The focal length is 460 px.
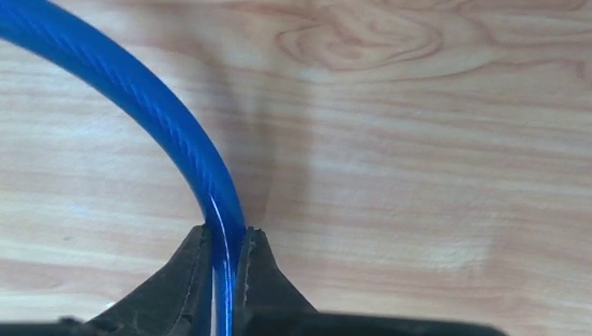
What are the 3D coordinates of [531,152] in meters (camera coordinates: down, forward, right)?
(-0.004, 0.152, 0.072)

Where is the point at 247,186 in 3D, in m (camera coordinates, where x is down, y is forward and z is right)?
(0.006, 0.149, -0.016)

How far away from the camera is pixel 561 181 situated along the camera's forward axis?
0.515ft

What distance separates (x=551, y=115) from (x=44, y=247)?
17.1 centimetres

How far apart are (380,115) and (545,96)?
0.158 ft

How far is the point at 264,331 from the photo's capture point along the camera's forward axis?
0.110 feet

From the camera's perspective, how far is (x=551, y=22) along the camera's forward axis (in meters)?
0.138

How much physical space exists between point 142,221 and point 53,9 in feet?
0.252

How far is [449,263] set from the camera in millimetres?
166

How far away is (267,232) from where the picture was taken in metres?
0.157

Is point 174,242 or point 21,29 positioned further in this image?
point 174,242

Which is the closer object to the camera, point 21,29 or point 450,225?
point 21,29

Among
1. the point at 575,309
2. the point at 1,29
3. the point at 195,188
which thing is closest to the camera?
the point at 1,29

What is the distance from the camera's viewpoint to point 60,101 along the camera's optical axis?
134 mm

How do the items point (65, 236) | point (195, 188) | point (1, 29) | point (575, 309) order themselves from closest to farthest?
point (1, 29) → point (195, 188) → point (65, 236) → point (575, 309)

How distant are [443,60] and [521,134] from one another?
0.035 m

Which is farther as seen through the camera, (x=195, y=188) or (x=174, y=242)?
(x=174, y=242)

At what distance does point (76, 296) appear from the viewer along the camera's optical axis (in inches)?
6.36

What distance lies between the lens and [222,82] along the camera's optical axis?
136 mm

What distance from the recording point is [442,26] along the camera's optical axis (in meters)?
0.135

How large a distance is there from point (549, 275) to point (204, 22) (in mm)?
145

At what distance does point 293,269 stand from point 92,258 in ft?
0.235

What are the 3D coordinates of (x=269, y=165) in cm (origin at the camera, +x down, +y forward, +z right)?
(-0.1, 14.7, -0.9)
